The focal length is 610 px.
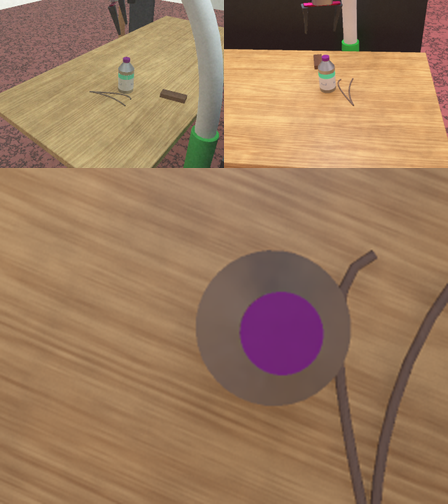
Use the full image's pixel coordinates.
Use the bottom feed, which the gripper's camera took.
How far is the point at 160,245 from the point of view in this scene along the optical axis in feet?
1.225

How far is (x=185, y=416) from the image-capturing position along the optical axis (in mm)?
380

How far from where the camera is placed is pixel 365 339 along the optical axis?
0.376 meters

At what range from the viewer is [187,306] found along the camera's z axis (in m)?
0.376

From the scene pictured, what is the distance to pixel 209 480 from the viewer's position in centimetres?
38.2

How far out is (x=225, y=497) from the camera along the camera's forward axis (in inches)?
15.05

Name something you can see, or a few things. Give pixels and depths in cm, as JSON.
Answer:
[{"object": "bottle", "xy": [274, 328], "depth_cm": 22.2}]

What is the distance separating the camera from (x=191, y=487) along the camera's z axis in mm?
382

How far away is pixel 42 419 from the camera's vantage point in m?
0.381
